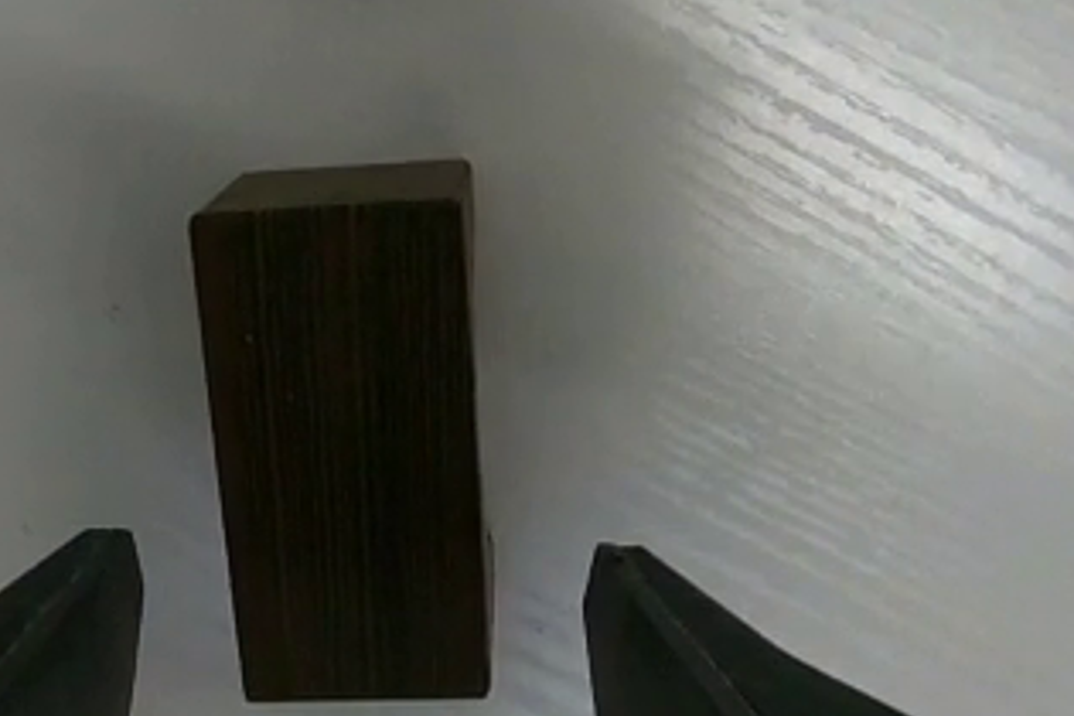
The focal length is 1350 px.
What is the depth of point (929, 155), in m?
0.16
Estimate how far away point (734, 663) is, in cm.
10.3
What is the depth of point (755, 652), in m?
0.11
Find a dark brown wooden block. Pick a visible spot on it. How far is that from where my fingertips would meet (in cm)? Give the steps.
Where the fingertips would meet: pixel (350, 576), depth ≈ 14.9 cm
Dark brown wooden block: pixel (332, 277), depth ≈ 14.2 cm
Ahead = object depth - fingertip depth = 14.2 - 14.9 = -0.7 cm
Right of the fingertips ≈ -0.2 cm
Down from the fingertips ≈ -3.2 cm
Distance = sqrt(ahead^2 + right^2 + down^2) = sqrt((-0.7)^2 + (-0.2)^2 + (-3.2)^2) = 3.3 cm
